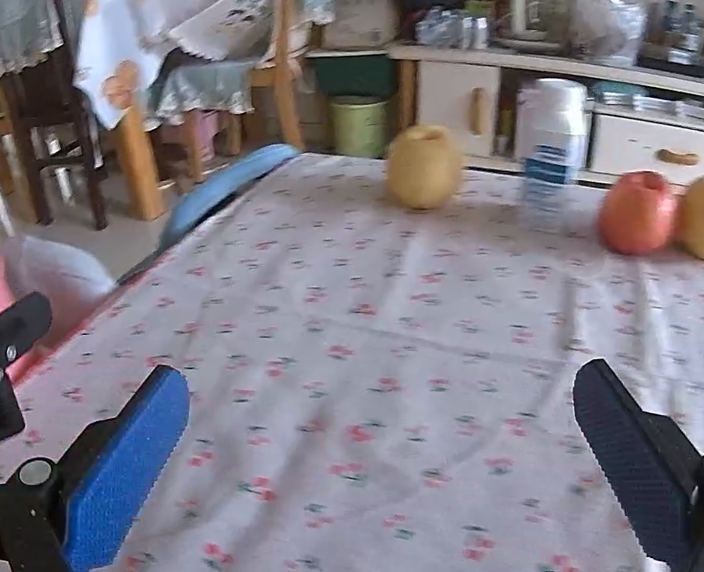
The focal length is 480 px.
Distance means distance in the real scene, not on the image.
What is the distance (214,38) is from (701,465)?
57.73 inches

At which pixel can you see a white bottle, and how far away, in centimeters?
(549, 160), 36.8 centimeters

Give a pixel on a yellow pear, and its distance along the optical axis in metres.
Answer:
(425, 168), 0.422 metres

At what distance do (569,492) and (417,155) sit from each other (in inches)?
12.42

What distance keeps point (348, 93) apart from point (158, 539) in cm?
155.4

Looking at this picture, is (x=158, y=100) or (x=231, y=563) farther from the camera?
(x=158, y=100)

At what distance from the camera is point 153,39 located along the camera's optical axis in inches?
44.49

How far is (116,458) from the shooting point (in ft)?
0.251

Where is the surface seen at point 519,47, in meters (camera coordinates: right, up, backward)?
(0.484, 0.690, -1.208)

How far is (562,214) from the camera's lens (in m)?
0.393

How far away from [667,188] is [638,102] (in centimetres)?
109.6

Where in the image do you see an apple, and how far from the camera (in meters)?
[639, 214], 0.339 meters

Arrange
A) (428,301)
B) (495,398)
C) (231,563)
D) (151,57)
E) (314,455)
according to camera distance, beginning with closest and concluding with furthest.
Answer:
(231,563) → (314,455) → (495,398) → (428,301) → (151,57)

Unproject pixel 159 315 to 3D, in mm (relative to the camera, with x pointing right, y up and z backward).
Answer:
(-147, -25, -345)

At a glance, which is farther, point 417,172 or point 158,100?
point 158,100

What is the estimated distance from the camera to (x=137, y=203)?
56.24 inches

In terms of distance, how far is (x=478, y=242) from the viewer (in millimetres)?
402

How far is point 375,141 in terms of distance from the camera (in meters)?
1.586

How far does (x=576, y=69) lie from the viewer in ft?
3.739

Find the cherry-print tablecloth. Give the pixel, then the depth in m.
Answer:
[460,381], 0.279 m

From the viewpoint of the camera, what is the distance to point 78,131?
1.250m
